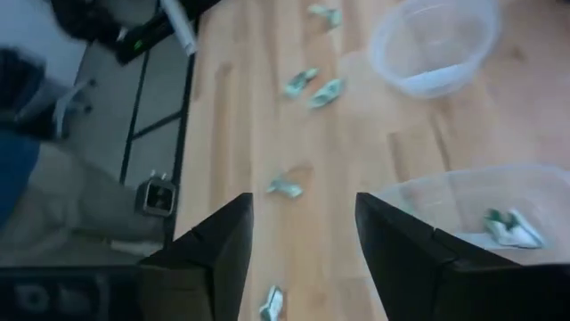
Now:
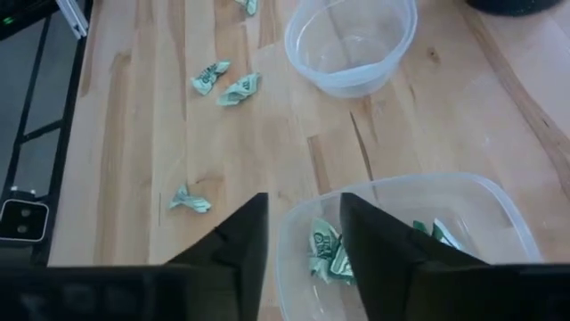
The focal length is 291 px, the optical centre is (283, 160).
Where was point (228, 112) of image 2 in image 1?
[316, 113]
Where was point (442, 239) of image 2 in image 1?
[518, 228]
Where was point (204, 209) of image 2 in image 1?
[297, 194]
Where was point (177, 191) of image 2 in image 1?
[273, 178]
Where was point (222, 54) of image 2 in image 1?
[310, 62]
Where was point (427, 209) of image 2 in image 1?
[503, 199]
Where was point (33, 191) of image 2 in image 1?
[164, 175]
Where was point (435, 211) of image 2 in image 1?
[512, 201]
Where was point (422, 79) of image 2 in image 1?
[504, 78]
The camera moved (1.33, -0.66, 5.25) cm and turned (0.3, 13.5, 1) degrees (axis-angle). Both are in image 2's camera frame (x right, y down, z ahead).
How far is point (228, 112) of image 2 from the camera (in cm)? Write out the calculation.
Match in image 1: (316, 113)
Lens distortion: small
Corrected for the turn = (316, 113) rotated by (-0.3, -13.5, -1) degrees = (246, 115)
Disparity in x = 246 − 228 = 18 px
Pixels from centre = 246 − 283 = -37 px
Depth = (focal length × move right − pixels from centre × move ahead) ÷ disparity = (291 × 1.33 − (-37) × 5.25) ÷ 18 = (387.03 − (-194.25)) ÷ 18 = 581.28 ÷ 18 = 32.3 cm
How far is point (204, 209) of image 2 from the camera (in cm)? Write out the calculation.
Match in image 1: (297, 194)
Lens distortion: small
Corrected for the turn = (297, 194) rotated by (-0.3, -13.5, -1) degrees = (228, 196)
Disparity in x = 228 − 204 = 24 px
Pixels from centre = 228 − 283 = -55 px
Depth = (focal length × move right − pixels from centre × move ahead) ÷ disparity = (291 × 1.33 − (-55) × 5.25) ÷ 24 = (387.03 − (-288.75)) ÷ 24 = 675.78 ÷ 24 = 28.2 cm
